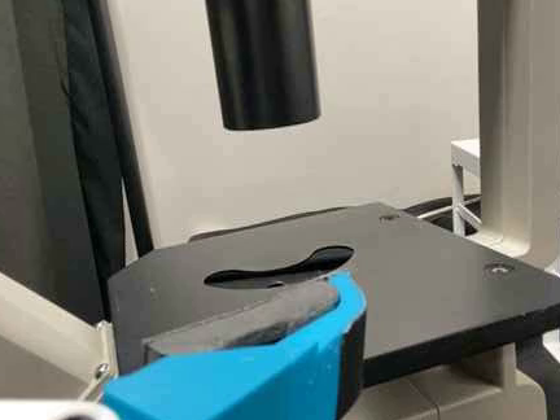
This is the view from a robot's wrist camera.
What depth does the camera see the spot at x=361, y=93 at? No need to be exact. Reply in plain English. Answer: The depth is 39 in.
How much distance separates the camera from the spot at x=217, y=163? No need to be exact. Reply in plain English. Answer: Around 40 in.
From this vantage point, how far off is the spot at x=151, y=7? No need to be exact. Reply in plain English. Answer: Around 37 in.
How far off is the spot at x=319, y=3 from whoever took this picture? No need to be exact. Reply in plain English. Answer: I'd estimate 38 in.
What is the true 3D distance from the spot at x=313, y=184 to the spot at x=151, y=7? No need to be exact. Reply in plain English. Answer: Looks like 16 in.
